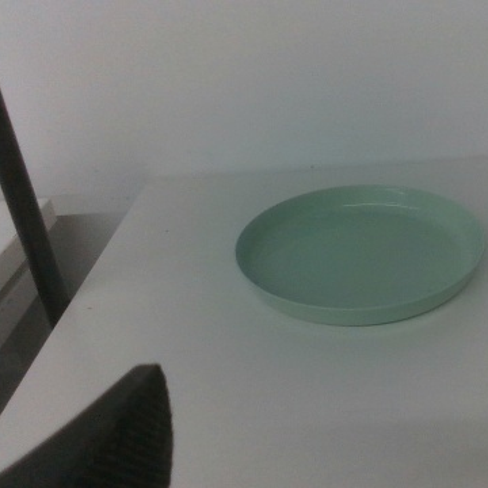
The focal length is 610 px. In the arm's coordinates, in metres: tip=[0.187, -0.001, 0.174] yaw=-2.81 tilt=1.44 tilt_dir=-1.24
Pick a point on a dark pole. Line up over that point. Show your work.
Dark pole: at (4, 149)
Going straight down, the gripper lands: below the picture
Error right in the picture ≈ -0.207 m
Error up in the picture ≈ 0.289 m
Picture right, in the arm's axes = (cos(yaw), sin(yaw)) = (cos(-2.81), sin(-2.81)) = (-0.946, -0.326)
Picture up, in the arm's axes = (-sin(yaw), cos(yaw)) = (0.326, -0.946)
Move = error right × picture right + error up × picture up = -0.207 × (-0.946, -0.326) + 0.289 × (0.326, -0.946) = (0.290, -0.206) m
Target = tip + move = (0.187, -0.001) + (0.290, -0.206) = (0.477, -0.207) m
Length of the move = √(0.290² + (-0.206)²) = 0.356 m
Lined up to begin with (within 0.02 m)? 0.356 ≥ 0.02, so no
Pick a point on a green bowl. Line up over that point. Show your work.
Green bowl: at (359, 254)
Going straight down, the gripper lands: below the picture
Error right in the picture ≈ 0.022 m
Error up in the picture ≈ 0.332 m
Picture right, in the arm's axes = (cos(yaw), sin(yaw)) = (cos(-2.81), sin(-2.81)) = (-0.946, -0.326)
Picture up, in the arm's axes = (-sin(yaw), cos(yaw)) = (0.326, -0.946)
Move = error right × picture right + error up × picture up = 0.022 × (-0.946, -0.326) + 0.332 × (0.326, -0.946) = (0.087, -0.321) m
Target = tip + move = (0.187, -0.001) + (0.087, -0.321) = (0.274, -0.322) m
Length of the move = √(0.087² + (-0.321)²) = 0.333 m
Lined up to begin with (within 0.02 m)? 0.333 ≥ 0.02, so no
